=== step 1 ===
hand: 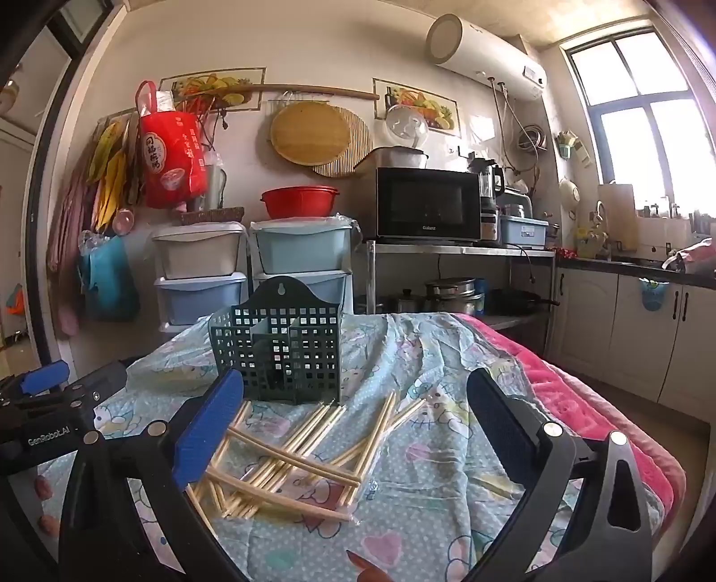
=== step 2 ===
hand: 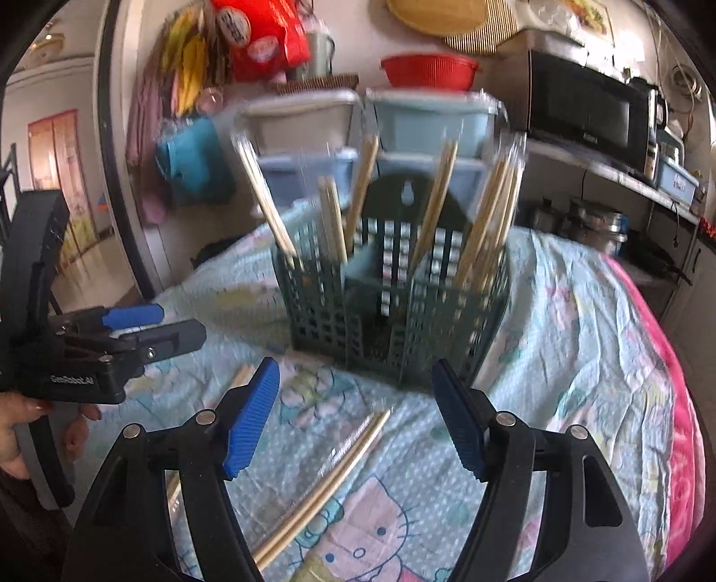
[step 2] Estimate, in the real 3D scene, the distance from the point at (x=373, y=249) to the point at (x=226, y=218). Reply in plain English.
The 3D distance between the point at (x=373, y=249) and the point at (x=226, y=218) comes to 112.5 cm.

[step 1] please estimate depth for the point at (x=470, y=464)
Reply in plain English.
The depth of the point at (x=470, y=464) is 20.5 cm.

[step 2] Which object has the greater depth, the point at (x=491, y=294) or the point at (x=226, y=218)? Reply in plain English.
Of the point at (x=491, y=294) and the point at (x=226, y=218), the camera is farther from the point at (x=226, y=218).

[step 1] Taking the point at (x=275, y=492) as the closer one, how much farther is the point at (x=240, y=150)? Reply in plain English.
The difference in camera distance, the point at (x=240, y=150) minus the point at (x=275, y=492), is 87.2 cm.

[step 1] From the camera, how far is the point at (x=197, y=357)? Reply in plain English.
From the look of it, the point at (x=197, y=357) is 47.0 cm from the camera.

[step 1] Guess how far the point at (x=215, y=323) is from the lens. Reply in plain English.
The depth at the point at (x=215, y=323) is 34.0 cm.

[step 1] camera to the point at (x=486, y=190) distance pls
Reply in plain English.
The distance from the camera to the point at (x=486, y=190) is 111.4 cm.

